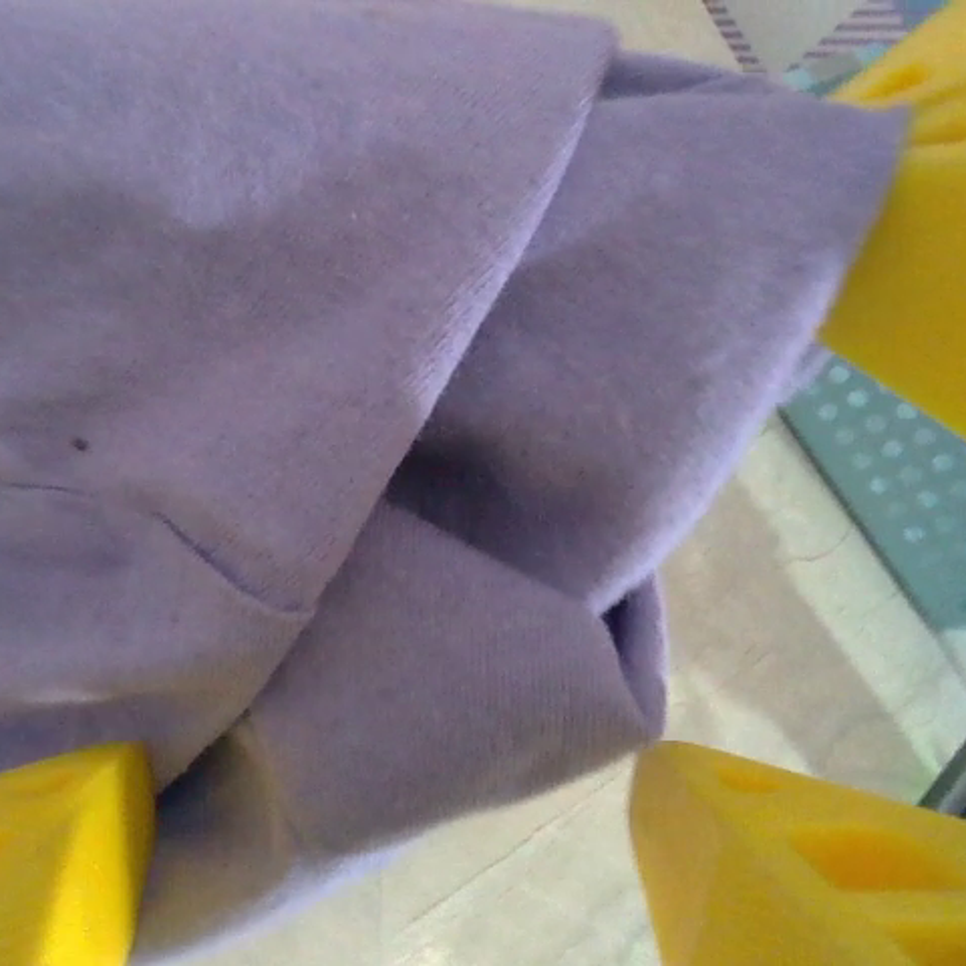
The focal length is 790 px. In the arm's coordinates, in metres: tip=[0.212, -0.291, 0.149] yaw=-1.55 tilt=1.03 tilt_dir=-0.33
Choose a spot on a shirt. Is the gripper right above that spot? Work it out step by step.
Shirt: at (216, 343)
Going straight down, the gripper lands at: (391, 784)
Gap right in the image ≈ -0.034 m
Gap up in the image ≈ 0.034 m
Image right, in the arm's axes = (cos(yaw), sin(yaw)) = (cos(-1.55), sin(-1.55)) = (0.021, -1.000)
Image up, in the arm's axes = (-sin(yaw), cos(yaw)) = (1.000, 0.021)
Move = gap right · image right + gap up · image up = -0.034 · (0.021, -1.000) + 0.034 · (1.000, 0.021) = (0.033, 0.035) m
New position = tip + move = (0.212, -0.291) + (0.033, 0.035) = (0.245, -0.256) m
Length of the move = √(0.033² + 0.035²) = 0.048 m
Lined up (within 0.02 m)? 0.048 ≥ 0.02, so no
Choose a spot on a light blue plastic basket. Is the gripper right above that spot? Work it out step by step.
Light blue plastic basket: at (920, 504)
Going straight down, the gripper lands at: (391, 784)
Gap right in the image ≈ 0.347 m
Gap up in the image ≈ 0.156 m
Image right, in the arm's axes = (cos(yaw), sin(yaw)) = (cos(-1.55), sin(-1.55)) = (0.021, -1.000)
Image up, in the arm's axes = (-sin(yaw), cos(yaw)) = (1.000, 0.021)
Move = gap right · image right + gap up · image up = 0.347 · (0.021, -1.000) + 0.156 · (1.000, 0.021) = (0.163, -0.344) m
New position = tip + move = (0.212, -0.291) + (0.163, -0.344) = (0.375, -0.635) m
Length of the move = √(0.163² + (-0.344)²) = 0.381 m
Lined up (within 0.02 m)? 0.381 ≥ 0.02, so no
